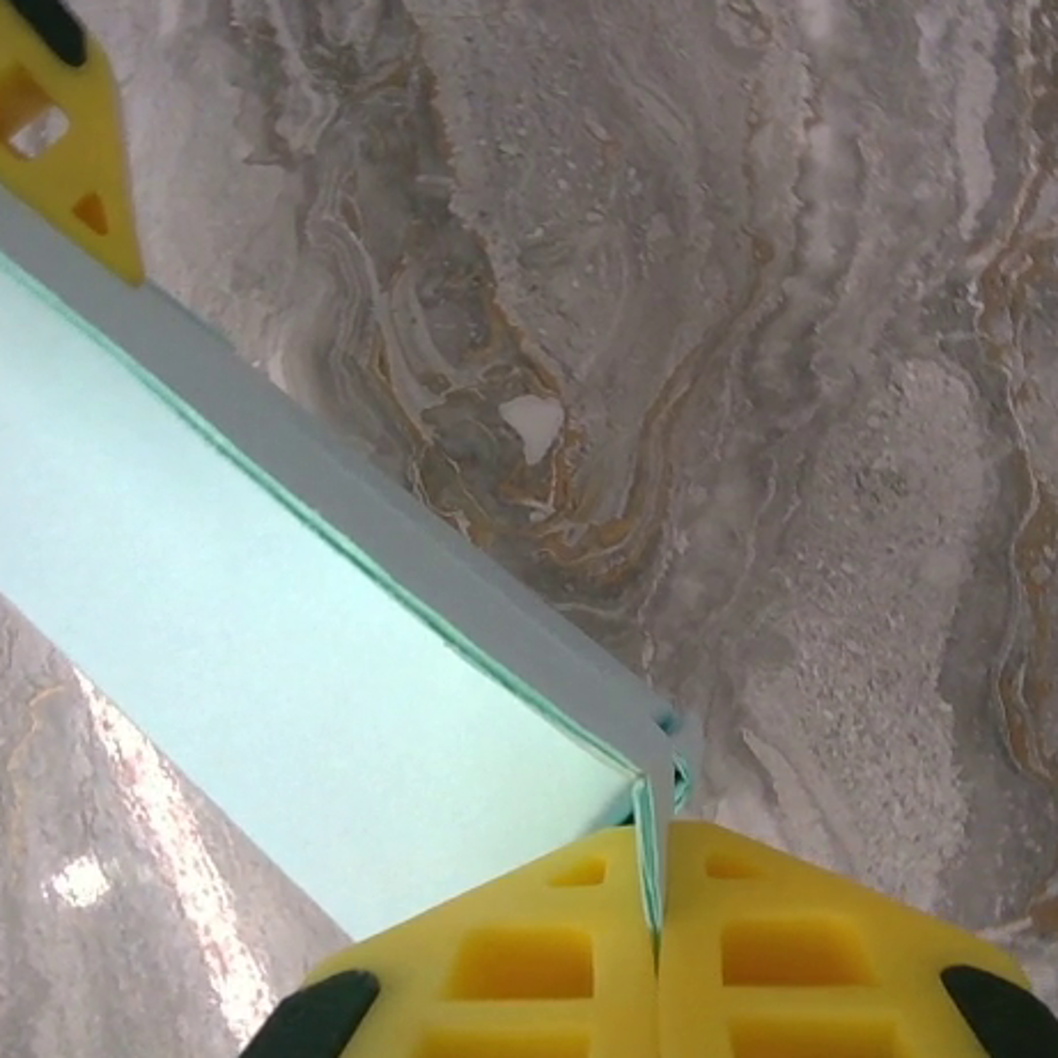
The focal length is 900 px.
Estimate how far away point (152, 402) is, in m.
0.106
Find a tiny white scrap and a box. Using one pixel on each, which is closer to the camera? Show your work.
Tiny white scrap: pixel (533, 423), depth ≈ 27.2 cm
Box: pixel (212, 577), depth ≈ 10.7 cm
Comparison: 10.7 < 27.2
Answer: box
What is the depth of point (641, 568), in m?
0.261
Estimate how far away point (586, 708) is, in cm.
9.8
